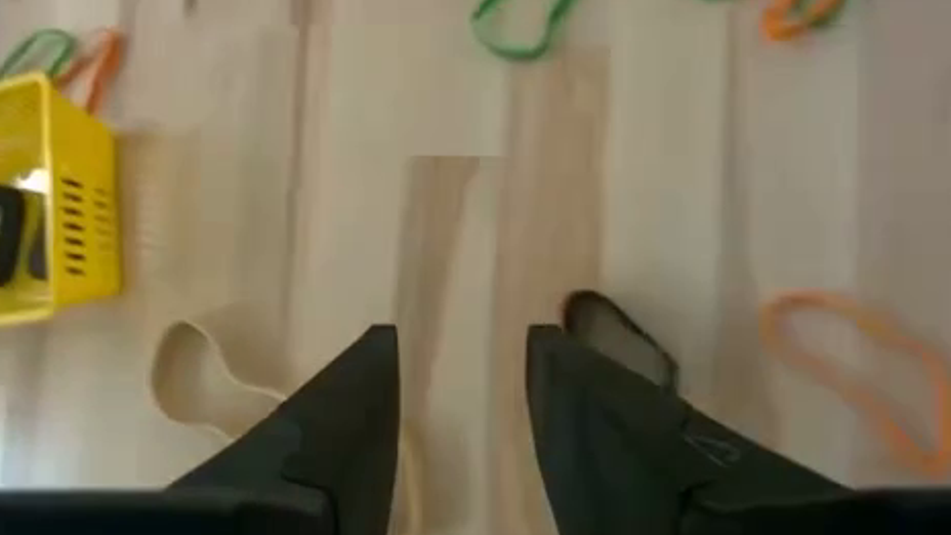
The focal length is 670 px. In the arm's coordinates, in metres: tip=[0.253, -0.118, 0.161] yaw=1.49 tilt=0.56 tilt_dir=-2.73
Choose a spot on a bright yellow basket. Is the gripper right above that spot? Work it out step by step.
Bright yellow basket: pixel (9, 136)
Going straight down, the gripper lands at: (552, 338)
Offset right in the picture ≈ -0.271 m
Offset up in the picture ≈ 0.104 m
Picture right, in the arm's axes = (cos(yaw), sin(yaw)) = (cos(1.49), sin(1.49)) = (0.081, 0.997)
Picture up, in the arm's axes = (-sin(yaw), cos(yaw)) = (-0.997, 0.081)
Move = offset right * picture right + offset up * picture up = -0.271 * (0.081, 0.997) + 0.104 * (-0.997, 0.081) = (-0.126, -0.262) m
Target = tip + move = (0.253, -0.118) + (-0.126, -0.262) = (0.127, -0.380) m
Length of the move = sqrt((-0.126)^2 + (-0.262)^2) = 0.291 m
Lined up (within 0.02 m)? 0.291 >= 0.02, so no
